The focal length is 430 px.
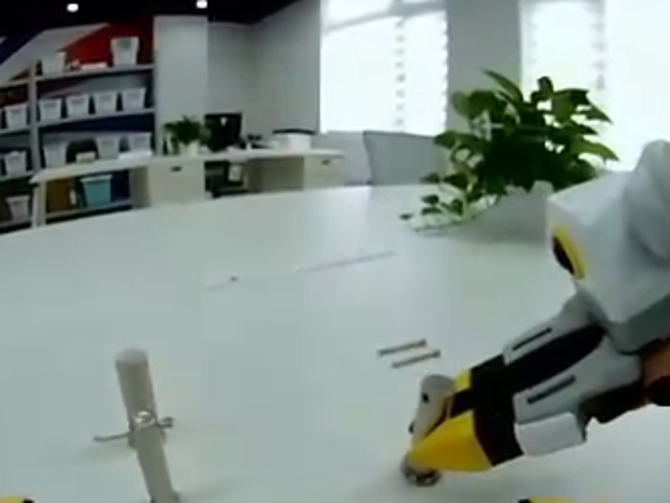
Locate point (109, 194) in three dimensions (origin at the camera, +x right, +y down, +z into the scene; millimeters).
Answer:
(-2446, -712, 4235)

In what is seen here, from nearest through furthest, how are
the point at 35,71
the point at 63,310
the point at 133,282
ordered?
the point at 63,310
the point at 133,282
the point at 35,71

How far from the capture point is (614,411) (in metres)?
0.159

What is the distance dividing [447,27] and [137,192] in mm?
2752

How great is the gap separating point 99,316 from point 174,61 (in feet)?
17.967

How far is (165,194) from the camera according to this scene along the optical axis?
2.730 meters

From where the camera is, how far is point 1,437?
20.7 centimetres

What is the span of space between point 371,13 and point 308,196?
3.395m

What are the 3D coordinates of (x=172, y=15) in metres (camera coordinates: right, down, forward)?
(-1.971, -3.243, 4.764)

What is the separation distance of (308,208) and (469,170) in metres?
0.384

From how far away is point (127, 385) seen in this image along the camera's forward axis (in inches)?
8.44

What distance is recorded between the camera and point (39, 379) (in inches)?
11.07

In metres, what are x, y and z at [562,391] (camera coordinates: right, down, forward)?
(0.107, 0.058, 0.169)

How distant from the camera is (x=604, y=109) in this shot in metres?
2.150

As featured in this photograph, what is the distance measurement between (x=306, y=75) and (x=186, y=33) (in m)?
1.837

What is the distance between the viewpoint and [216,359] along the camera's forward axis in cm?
34.1

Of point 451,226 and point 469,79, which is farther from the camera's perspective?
point 469,79

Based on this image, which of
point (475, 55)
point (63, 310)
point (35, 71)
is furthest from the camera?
point (35, 71)

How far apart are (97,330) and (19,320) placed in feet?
0.386

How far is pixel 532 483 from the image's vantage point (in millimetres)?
219

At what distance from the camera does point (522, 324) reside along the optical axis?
1.467 feet

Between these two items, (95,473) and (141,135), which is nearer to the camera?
(95,473)

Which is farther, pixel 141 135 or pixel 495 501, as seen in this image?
pixel 141 135
